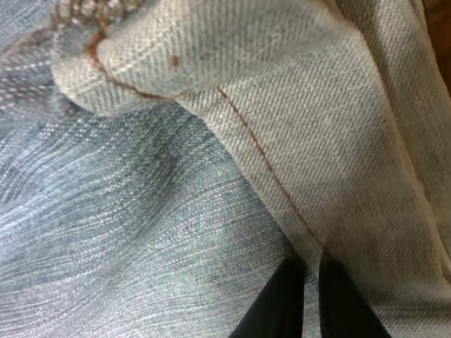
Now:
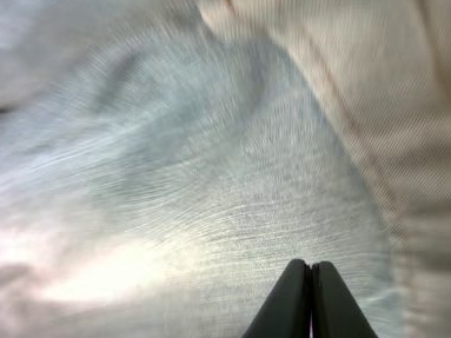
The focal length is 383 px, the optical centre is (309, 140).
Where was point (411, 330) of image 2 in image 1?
out of view
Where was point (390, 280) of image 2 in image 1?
out of view
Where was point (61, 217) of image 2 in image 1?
out of view
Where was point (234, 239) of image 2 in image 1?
out of view
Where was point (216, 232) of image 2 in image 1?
out of view
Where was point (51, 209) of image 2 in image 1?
out of view
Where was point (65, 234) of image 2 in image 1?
out of view
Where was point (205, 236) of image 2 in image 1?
out of view
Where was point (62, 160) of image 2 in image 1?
out of view
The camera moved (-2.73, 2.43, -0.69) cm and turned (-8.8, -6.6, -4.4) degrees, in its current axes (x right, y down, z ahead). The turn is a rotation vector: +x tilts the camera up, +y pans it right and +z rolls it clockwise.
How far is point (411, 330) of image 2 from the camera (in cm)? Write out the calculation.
Same point in image 1: out of view, so can't triangulate
Estimated depth ≈ 15.8 cm
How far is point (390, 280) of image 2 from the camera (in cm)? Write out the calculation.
Same point in image 1: out of view, so can't triangulate
Estimated depth ≈ 15.1 cm
